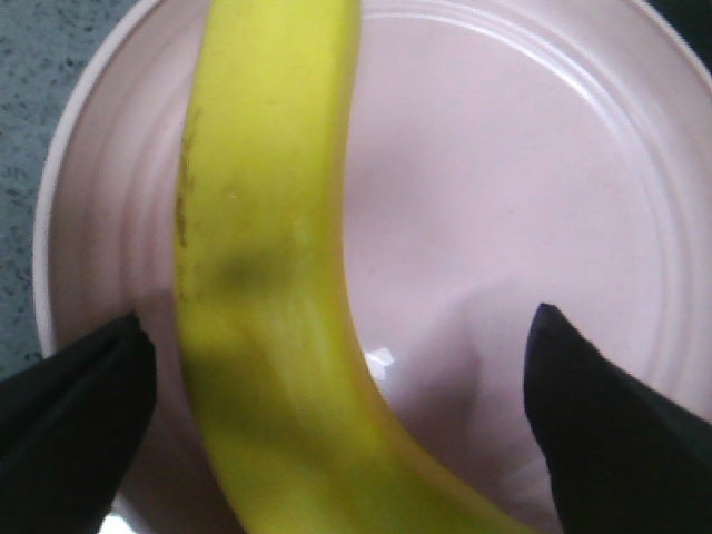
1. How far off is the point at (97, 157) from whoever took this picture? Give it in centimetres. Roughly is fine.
The point at (97, 157) sits about 12 cm away.
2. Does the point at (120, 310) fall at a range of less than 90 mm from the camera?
no
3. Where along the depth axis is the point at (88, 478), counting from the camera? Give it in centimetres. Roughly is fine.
Its depth is about 8 cm.
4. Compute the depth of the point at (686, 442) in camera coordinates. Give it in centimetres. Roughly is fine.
That's 7 cm.
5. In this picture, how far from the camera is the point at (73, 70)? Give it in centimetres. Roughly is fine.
Estimated at 16 cm.
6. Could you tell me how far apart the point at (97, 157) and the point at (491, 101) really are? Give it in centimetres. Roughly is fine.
Approximately 11 cm.
